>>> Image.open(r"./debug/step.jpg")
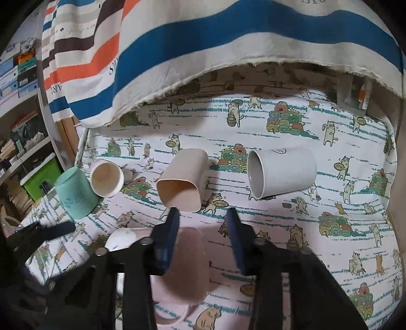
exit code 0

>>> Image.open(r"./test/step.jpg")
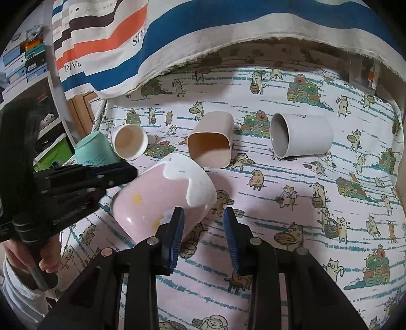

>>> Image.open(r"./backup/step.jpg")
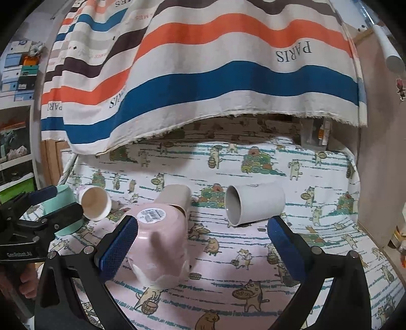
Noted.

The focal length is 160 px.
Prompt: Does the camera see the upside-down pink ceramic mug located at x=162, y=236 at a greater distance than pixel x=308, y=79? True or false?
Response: False

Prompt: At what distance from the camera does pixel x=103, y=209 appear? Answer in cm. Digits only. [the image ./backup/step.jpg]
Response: 30.5

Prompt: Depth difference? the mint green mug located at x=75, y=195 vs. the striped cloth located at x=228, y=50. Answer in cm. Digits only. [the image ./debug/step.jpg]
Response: 4.0

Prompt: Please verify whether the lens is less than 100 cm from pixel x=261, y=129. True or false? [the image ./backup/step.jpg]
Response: True

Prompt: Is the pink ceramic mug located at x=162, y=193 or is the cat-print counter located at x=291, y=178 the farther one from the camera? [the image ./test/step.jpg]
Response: cat-print counter

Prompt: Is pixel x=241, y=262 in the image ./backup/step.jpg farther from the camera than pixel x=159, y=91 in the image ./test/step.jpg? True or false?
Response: False

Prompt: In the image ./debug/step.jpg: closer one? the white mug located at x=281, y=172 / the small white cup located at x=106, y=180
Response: white mug

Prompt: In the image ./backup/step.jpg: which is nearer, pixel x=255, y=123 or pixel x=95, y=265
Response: pixel x=95, y=265

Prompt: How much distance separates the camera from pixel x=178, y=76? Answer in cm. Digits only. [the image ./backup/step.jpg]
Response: 26.6

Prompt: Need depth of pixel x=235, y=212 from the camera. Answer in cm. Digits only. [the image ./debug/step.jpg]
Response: 11.3

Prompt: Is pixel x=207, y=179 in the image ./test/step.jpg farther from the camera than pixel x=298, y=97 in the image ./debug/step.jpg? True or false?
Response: False

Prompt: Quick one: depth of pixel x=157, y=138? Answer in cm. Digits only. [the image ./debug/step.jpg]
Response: 38.2

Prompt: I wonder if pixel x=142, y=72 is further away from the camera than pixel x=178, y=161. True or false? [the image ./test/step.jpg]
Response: True

